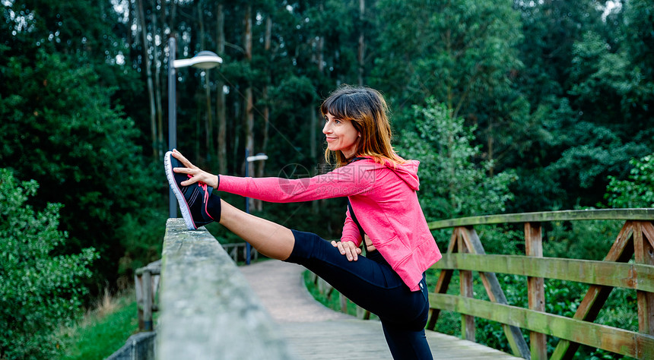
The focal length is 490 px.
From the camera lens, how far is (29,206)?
7.72 meters

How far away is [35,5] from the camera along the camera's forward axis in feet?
54.7

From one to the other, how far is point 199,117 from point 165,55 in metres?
3.95

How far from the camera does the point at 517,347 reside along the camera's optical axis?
321 centimetres

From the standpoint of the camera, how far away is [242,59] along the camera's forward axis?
24.5 meters

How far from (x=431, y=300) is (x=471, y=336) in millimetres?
529

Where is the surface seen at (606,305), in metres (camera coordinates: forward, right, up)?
(5.39, 3.07, -1.38)

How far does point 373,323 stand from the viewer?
16.6 feet

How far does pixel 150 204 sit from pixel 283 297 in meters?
9.49

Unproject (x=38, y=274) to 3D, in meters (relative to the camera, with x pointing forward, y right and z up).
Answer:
(6.85, -4.04, -1.32)

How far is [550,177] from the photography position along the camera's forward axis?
63.5 ft

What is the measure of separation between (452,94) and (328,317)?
13.1m

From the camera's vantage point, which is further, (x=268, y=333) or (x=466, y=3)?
(x=466, y=3)

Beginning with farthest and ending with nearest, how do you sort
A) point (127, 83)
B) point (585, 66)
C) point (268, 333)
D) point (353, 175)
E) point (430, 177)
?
point (127, 83), point (585, 66), point (430, 177), point (353, 175), point (268, 333)

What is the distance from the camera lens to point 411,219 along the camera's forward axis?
6.48 feet

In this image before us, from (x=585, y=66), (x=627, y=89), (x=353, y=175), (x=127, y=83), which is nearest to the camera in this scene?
(x=353, y=175)

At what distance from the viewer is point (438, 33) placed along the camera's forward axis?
18.5 meters

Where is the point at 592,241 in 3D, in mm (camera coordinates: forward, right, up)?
(8867, 4811, -1122)

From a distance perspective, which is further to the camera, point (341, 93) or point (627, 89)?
point (627, 89)

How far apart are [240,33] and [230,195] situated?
10.3 meters

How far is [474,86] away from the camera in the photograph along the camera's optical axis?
723 inches

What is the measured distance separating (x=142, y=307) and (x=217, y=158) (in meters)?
21.5

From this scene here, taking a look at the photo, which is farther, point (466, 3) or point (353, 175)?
point (466, 3)
